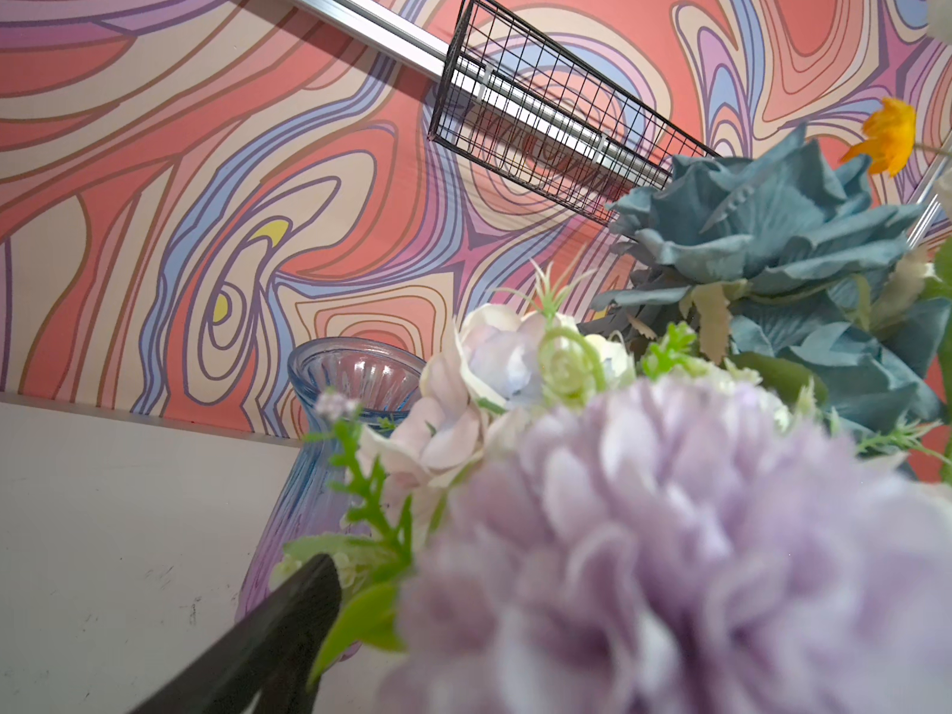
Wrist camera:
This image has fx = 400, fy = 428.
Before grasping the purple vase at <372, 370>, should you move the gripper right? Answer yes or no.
no

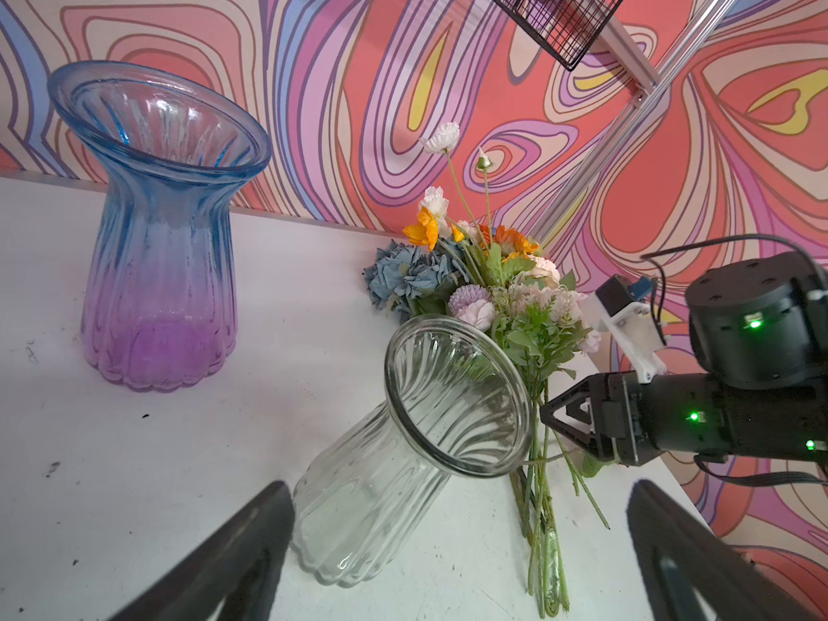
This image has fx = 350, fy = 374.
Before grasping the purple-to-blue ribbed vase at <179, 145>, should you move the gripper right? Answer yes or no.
no

